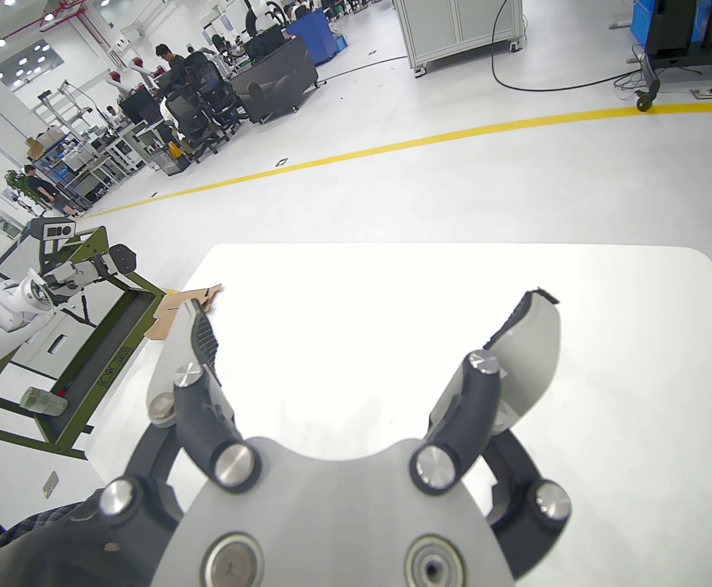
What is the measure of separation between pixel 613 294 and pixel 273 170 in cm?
274.7

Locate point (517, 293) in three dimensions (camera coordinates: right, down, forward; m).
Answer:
(0.243, 0.013, 0.365)

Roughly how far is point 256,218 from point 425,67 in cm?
233.0

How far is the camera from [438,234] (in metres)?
1.306

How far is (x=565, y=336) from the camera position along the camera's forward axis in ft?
1.021

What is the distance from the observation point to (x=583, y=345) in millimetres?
298

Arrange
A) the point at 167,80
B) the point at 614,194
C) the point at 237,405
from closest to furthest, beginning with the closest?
the point at 237,405 → the point at 614,194 → the point at 167,80

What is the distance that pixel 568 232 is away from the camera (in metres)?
1.026

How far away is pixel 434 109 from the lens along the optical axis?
6.751 feet

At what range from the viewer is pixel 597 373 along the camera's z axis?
278mm

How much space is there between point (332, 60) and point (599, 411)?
5613 mm

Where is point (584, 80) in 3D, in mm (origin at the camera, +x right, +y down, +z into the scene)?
(1576, -1337, 1547)

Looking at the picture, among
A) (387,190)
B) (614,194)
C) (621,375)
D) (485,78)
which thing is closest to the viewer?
(621,375)

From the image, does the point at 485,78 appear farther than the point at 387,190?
Yes

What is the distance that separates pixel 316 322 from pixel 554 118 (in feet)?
6.266

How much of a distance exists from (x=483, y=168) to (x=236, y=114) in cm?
360.6

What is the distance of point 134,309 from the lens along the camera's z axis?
1.112 metres

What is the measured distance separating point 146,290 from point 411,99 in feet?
8.336

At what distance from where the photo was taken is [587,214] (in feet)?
3.392

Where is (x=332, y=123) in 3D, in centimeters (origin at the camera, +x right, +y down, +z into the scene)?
(-12.8, -166.4, 271.3)

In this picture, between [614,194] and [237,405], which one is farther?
[614,194]

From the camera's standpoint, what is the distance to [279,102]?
10.488ft

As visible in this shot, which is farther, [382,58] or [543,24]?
[382,58]
